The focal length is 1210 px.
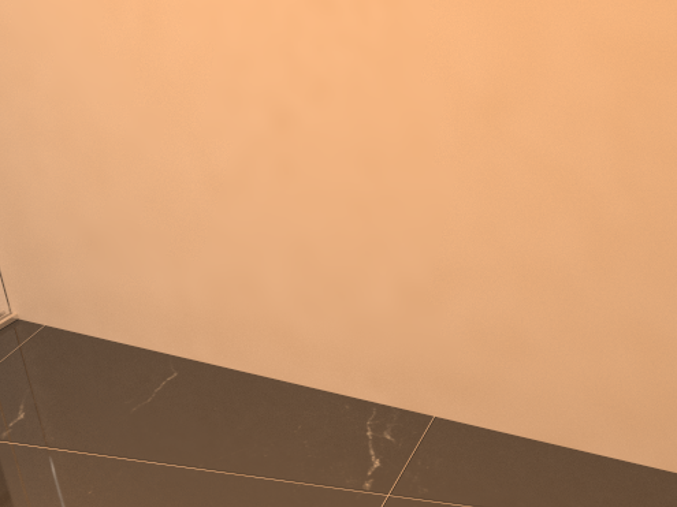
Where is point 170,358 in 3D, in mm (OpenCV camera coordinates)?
(-474, 299, 3445)

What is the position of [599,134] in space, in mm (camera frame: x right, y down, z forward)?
(528, -240, 2444)

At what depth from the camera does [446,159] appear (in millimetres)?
2672

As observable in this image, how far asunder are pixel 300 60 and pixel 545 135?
613 mm

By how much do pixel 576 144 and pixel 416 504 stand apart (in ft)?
2.86

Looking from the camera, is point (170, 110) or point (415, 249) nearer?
point (415, 249)

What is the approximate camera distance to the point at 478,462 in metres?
2.80

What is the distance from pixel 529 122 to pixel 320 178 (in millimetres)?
585

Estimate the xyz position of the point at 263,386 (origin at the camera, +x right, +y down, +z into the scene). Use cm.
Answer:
(-20, 36, 324)

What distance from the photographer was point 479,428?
2.93m

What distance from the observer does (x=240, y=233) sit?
3.12 m

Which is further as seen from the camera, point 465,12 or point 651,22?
point 465,12

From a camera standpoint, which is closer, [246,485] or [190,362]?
[246,485]

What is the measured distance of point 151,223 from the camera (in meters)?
3.28

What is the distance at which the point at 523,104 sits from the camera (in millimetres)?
2513

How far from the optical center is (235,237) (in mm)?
3130

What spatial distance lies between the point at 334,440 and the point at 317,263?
44 cm

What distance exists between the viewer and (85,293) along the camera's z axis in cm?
356

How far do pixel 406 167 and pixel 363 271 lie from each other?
32 centimetres

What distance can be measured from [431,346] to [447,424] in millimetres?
208

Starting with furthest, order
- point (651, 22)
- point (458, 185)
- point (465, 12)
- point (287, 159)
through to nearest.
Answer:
point (287, 159) → point (458, 185) → point (465, 12) → point (651, 22)

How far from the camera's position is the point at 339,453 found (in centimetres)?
291

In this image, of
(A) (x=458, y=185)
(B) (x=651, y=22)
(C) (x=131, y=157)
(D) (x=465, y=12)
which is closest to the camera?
(B) (x=651, y=22)
